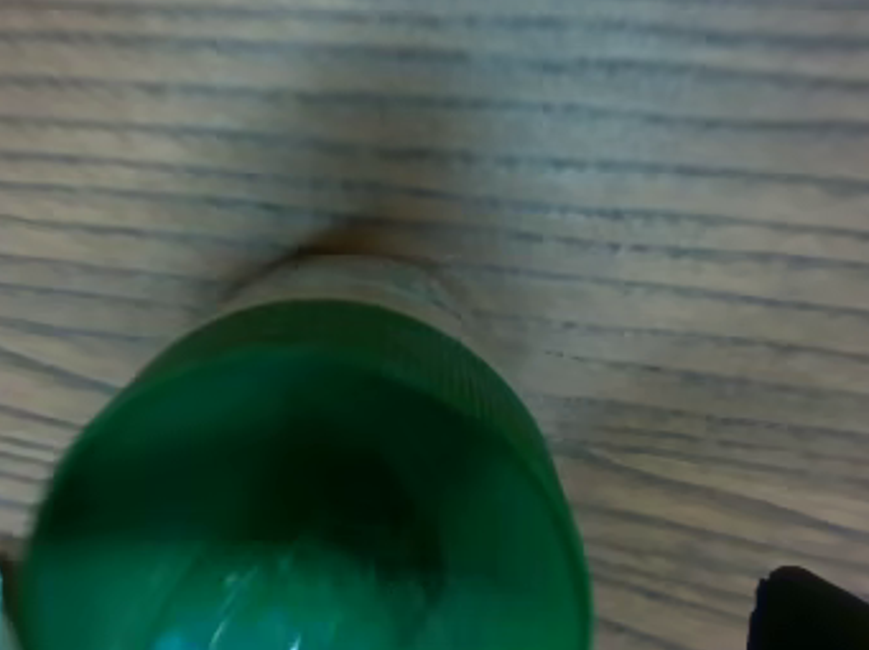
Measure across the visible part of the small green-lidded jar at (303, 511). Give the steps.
True span: about 5.8 cm
Edges: (39, 511), (567, 511)
Apparent span = 567 - 39 = 528 px
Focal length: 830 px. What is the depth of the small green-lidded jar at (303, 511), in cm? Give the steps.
Distance from the camera = focal length * true span / apparent span = 830 * 5.8 / 528 = 9.1 cm
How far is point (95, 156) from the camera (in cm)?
17.0
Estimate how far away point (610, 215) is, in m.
0.17
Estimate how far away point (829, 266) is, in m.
0.17
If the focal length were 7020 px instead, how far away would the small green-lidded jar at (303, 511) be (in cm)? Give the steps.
Distance from the camera = focal length * true span / apparent span = 7020 * 5.8 / 528 = 77.1 cm
